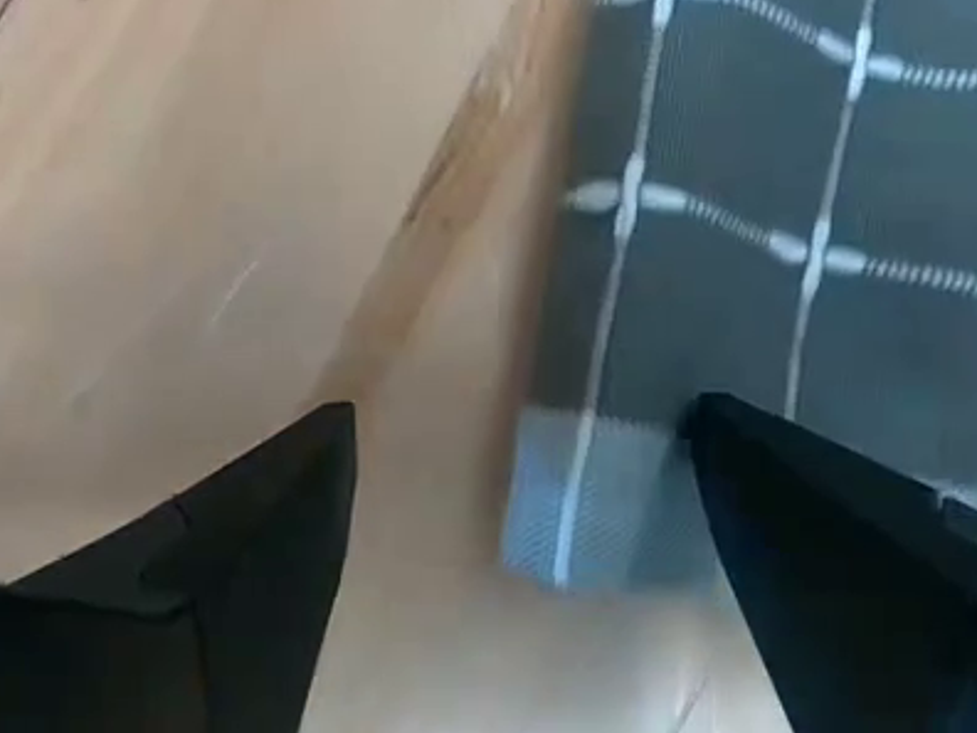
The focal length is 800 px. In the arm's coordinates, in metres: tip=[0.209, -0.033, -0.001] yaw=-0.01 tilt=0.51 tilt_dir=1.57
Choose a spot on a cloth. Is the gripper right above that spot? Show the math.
Cloth: at (906, 218)
Spot straight below the gripper: (535, 437)
Error right in the image ≈ 0.056 m
Error up in the image ≈ 0.032 m
Image right, in the arm's axes = (cos(yaw), sin(yaw)) = (cos(-0.01), sin(-0.01)) = (1.000, -0.010)
Image up, in the arm's axes = (-sin(yaw), cos(yaw)) = (0.010, 1.000)
Move = error right · image right + error up · image up = 0.056 · (1.000, -0.010) + 0.032 · (0.010, 1.000) = (0.056, 0.031) m
Target = tip + move = (0.209, -0.033) + (0.056, 0.031) = (0.265, -0.002) m
Distance to move = √(0.056² + 0.031²) = 0.064 m
Lined up (within 0.02 m)? 0.064 ≥ 0.02, so no
